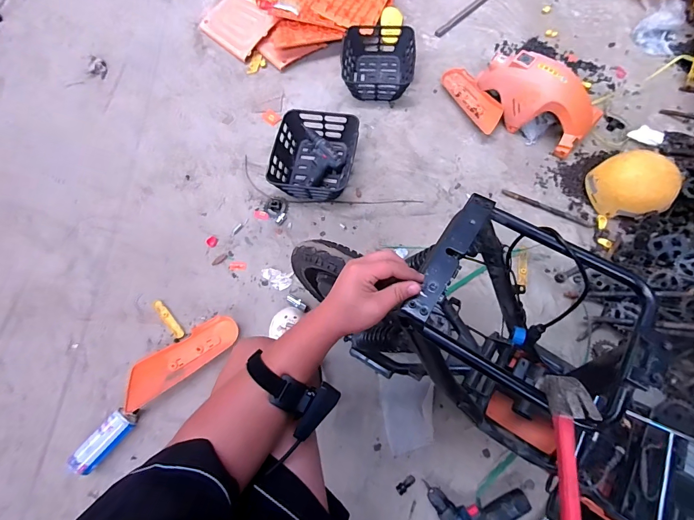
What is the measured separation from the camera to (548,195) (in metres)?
1.295

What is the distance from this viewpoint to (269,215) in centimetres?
128.3

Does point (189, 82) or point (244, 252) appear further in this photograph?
point (189, 82)

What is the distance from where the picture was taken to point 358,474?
3.136 ft

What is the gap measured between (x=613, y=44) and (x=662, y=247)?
1112 mm

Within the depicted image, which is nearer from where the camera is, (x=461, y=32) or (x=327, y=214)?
(x=327, y=214)

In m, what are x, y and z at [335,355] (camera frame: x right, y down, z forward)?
(-0.033, 0.274, 1.048)

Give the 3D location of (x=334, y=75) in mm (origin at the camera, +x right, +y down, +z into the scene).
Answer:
(-53, -796, 1574)

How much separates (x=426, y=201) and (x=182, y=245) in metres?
0.863

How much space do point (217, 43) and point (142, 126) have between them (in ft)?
1.806

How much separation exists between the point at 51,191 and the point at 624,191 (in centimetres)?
198.7

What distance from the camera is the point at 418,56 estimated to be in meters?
1.613

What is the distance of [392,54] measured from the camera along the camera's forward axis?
1.638m

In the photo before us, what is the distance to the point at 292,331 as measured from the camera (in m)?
0.456

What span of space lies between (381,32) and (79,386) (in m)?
1.752

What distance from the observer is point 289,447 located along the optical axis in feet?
1.514

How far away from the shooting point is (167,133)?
4.793 ft

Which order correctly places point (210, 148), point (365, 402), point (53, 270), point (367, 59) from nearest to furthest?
1. point (365, 402)
2. point (53, 270)
3. point (210, 148)
4. point (367, 59)

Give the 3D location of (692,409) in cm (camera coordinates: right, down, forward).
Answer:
(95.4, 41.3, 100.6)

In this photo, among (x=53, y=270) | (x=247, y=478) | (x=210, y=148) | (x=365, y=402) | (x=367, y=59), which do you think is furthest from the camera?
(x=367, y=59)

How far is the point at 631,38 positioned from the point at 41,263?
100.03 inches

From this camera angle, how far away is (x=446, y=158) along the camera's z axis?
136.3cm
